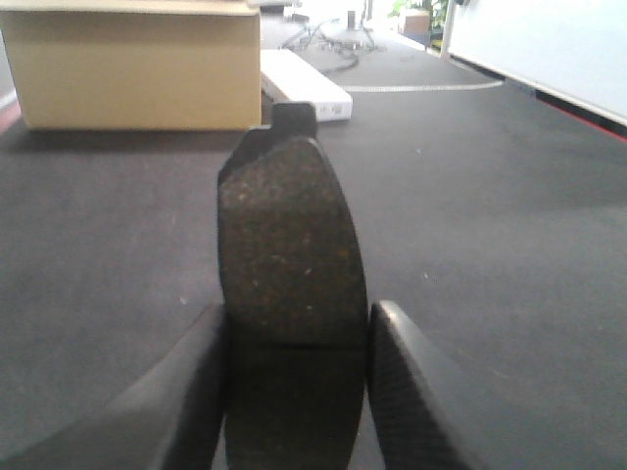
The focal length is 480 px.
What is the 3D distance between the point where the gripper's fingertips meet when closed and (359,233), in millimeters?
532

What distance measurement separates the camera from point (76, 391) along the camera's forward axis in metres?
0.406

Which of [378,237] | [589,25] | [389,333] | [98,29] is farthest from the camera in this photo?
[589,25]

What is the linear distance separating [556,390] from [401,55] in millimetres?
1595

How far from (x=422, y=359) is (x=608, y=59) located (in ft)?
4.202

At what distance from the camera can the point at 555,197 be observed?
0.775 meters

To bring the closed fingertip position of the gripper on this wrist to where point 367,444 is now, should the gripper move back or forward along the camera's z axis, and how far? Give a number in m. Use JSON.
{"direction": "forward", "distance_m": 0.173}

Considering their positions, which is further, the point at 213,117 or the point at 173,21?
the point at 213,117

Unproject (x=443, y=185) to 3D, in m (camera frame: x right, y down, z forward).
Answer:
(0.229, -0.047, 0.798)

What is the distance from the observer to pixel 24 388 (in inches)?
16.01

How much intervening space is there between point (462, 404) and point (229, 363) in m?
0.049

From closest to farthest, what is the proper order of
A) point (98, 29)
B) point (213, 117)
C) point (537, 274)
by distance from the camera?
point (537, 274), point (98, 29), point (213, 117)

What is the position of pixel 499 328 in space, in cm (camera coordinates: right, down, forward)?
(19.7, 11.6, 49.3)

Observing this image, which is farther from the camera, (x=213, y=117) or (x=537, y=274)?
(x=213, y=117)

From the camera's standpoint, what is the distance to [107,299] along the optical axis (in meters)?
0.511

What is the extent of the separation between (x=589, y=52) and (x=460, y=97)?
304 mm

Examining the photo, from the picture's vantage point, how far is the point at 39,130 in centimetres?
94.8

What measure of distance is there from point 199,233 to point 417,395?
575 millimetres

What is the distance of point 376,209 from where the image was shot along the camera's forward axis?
715 mm

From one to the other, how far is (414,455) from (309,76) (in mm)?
1232

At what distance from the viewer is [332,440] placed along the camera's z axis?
0.113 meters

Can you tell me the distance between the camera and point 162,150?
35.01 inches

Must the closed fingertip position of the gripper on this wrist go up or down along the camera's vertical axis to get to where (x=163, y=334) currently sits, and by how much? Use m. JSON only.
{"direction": "down", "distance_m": 0.086}

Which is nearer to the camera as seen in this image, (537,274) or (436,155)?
(537,274)

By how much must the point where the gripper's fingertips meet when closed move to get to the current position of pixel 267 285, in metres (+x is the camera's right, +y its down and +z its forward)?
(-0.008, -0.014, -0.011)

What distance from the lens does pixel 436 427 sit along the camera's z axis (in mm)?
69

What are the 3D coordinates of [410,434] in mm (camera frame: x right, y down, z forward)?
(15, 31, 67)
